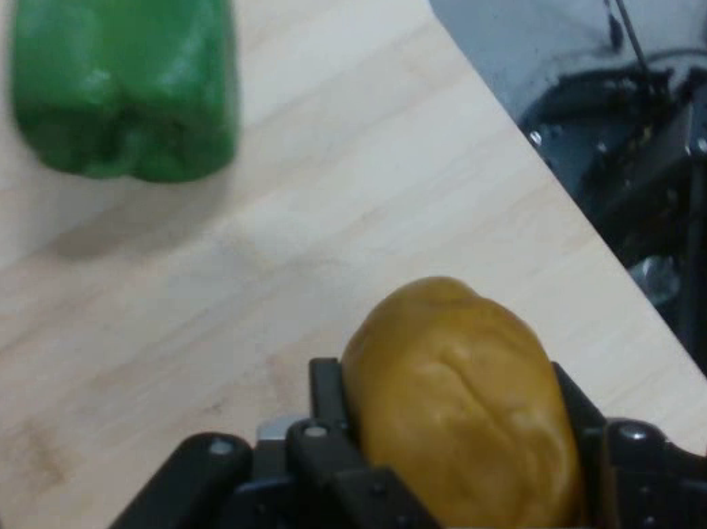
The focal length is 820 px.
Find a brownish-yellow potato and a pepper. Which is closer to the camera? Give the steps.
Brownish-yellow potato: at (453, 394), depth ≈ 14.7 cm
Pepper: at (125, 77), depth ≈ 22.3 cm
Depths: 14.7 < 22.3
Closer to the camera: brownish-yellow potato
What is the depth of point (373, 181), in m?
0.282
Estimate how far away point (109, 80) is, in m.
0.222
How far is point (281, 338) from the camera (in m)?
0.269
